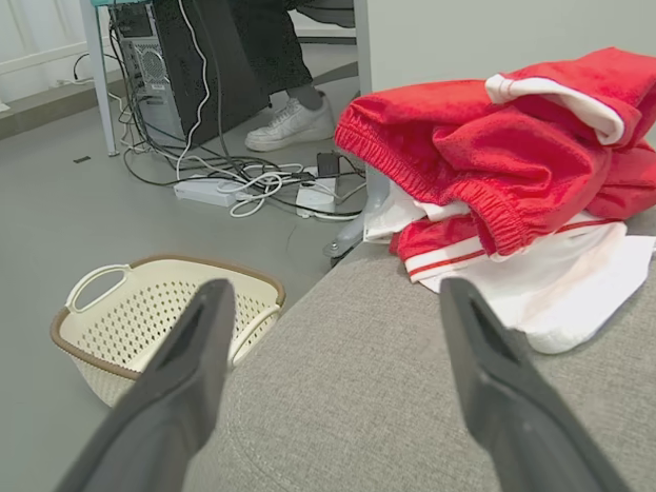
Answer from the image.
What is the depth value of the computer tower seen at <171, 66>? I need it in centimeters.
Close to 152.8 centimeters.
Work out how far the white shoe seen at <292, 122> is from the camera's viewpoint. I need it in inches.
It's roughly 63.0 inches from the lens.
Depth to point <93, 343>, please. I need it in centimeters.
75.2 centimeters or so.
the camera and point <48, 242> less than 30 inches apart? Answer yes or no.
no
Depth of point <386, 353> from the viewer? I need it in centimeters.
29.0 centimeters.
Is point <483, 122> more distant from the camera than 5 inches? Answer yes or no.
yes
